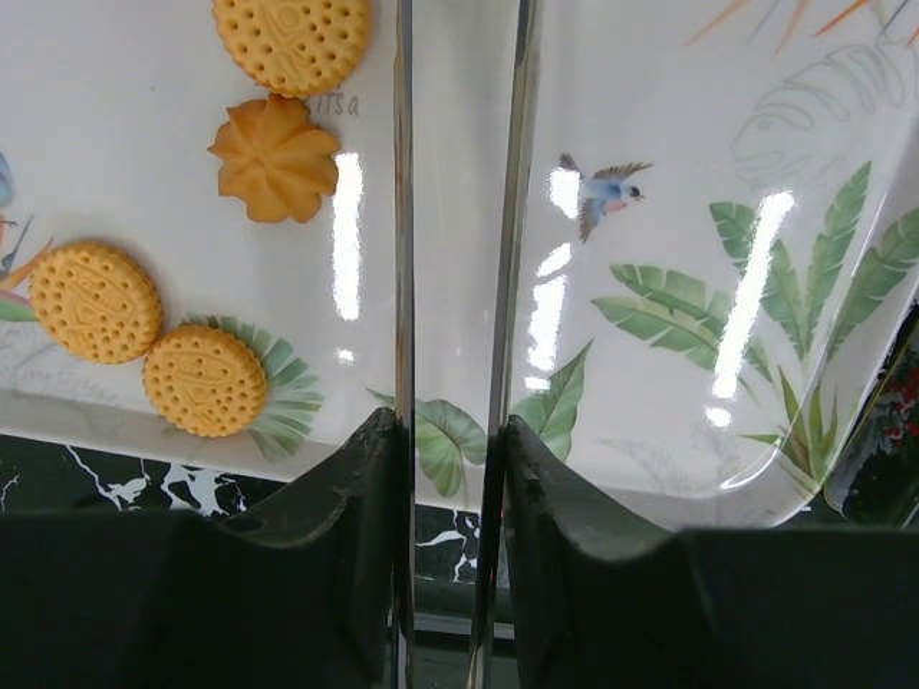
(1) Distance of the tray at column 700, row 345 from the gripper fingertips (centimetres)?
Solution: 11.4
